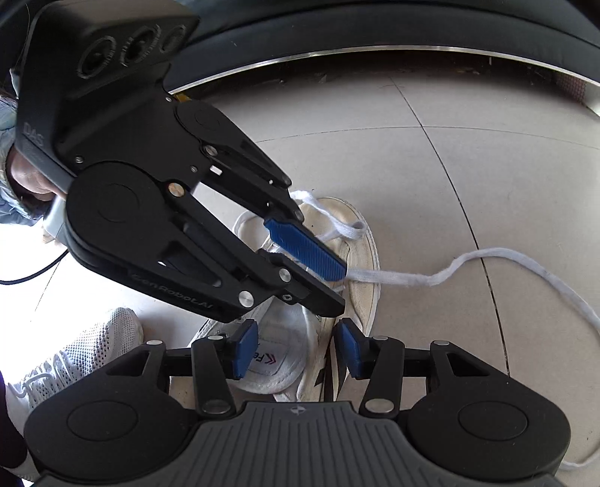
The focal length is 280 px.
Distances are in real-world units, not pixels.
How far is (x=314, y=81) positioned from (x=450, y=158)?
41.4 cm

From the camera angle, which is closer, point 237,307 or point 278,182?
point 237,307

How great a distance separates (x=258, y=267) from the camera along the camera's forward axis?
0.369 feet

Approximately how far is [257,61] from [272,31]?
0.238 feet

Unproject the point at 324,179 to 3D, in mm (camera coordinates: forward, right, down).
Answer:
(314, 22, -94)

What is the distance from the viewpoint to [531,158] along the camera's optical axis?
27.6cm

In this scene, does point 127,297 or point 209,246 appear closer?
point 209,246

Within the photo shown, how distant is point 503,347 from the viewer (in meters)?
0.16

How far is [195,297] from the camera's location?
0.09 m

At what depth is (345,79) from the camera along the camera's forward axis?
0.53 meters

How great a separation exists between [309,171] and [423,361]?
28.6 cm

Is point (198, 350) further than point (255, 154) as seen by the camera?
No

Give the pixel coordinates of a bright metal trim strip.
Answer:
[375,48]

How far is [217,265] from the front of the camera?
102 millimetres

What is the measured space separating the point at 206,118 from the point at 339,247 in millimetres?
127

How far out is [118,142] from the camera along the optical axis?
0.08 meters

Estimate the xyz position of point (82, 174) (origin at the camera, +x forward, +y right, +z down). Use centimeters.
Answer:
(6.9, -7.6, -2.9)

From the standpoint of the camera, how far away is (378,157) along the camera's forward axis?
322 millimetres
